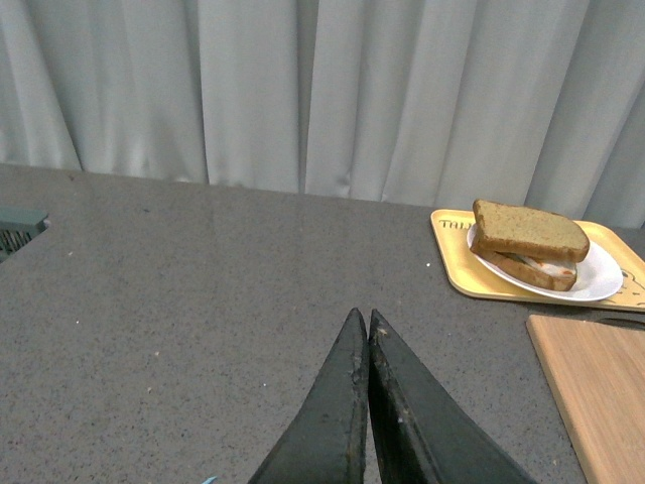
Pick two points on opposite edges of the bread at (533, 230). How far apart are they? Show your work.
Physical size ≈ 14.6 cm
Edge pixels: (477, 225), (585, 236)
Size in the image = sqrt((585 - 477)^2 + (236 - 225)^2) = 109 px
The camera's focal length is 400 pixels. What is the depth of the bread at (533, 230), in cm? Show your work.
Distance = focal length * physical size / size in the image = 400 * 14.6 / 109 = 53.6 cm
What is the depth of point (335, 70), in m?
0.618
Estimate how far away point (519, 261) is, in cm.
52.4
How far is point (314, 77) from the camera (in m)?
0.625
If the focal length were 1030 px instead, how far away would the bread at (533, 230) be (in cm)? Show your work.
Distance = focal length * physical size / size in the image = 1030 * 14.6 / 109 = 138.0 cm
